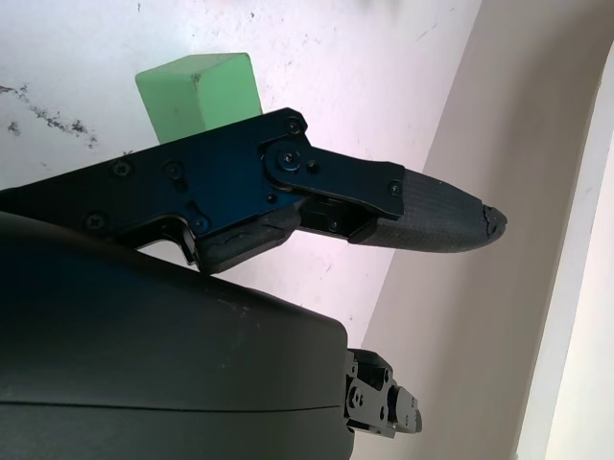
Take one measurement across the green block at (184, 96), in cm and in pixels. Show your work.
Real size ~ 6.7 cm
Edges: (146, 108), (253, 76)
Size in the image = sqrt((253 - 146)**2 + (108 - 76)**2) = 112 px
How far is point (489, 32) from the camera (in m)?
0.85
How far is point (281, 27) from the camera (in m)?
0.31
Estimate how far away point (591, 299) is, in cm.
66.3
